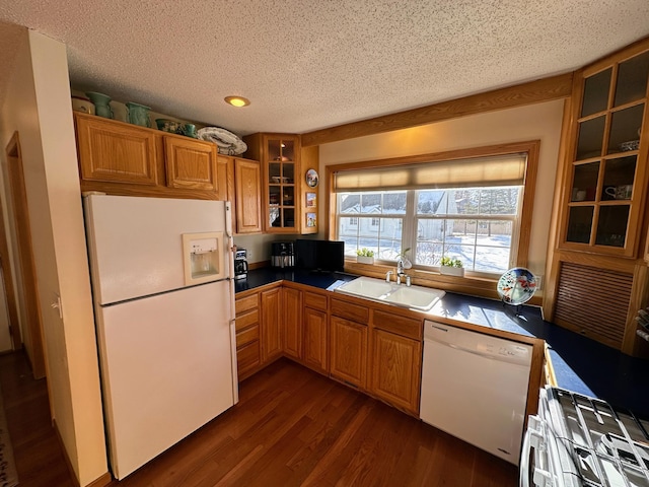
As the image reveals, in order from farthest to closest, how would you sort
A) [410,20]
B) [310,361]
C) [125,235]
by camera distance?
1. [310,361]
2. [125,235]
3. [410,20]

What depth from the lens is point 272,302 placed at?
99.7 inches

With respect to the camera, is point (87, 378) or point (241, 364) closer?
point (87, 378)

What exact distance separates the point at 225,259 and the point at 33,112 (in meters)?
1.21

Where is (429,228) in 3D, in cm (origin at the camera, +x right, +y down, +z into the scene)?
(101, -14, 248)

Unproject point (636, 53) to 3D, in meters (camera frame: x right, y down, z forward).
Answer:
(1.51, -0.92, 1.25)

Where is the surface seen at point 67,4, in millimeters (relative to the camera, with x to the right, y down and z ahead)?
(-1021, -949, 1026)

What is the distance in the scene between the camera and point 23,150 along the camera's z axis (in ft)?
5.14

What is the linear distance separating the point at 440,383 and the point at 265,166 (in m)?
2.48

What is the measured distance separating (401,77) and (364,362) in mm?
2106

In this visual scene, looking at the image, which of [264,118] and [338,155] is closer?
[264,118]

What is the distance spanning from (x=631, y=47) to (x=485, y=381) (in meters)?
1.92

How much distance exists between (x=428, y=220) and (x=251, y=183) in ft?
5.90

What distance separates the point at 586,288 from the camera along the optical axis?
150 cm

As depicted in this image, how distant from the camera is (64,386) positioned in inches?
58.4

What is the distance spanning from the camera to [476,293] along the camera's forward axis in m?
2.19

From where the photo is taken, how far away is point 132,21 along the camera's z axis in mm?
1123

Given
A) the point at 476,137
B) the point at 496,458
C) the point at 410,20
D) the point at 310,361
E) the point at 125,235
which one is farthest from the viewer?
the point at 310,361

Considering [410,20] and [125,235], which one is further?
[125,235]

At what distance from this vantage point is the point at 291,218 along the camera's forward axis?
2.93 m

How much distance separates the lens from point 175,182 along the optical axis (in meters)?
1.86

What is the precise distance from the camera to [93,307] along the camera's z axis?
1.41m

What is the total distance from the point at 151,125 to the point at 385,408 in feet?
9.93
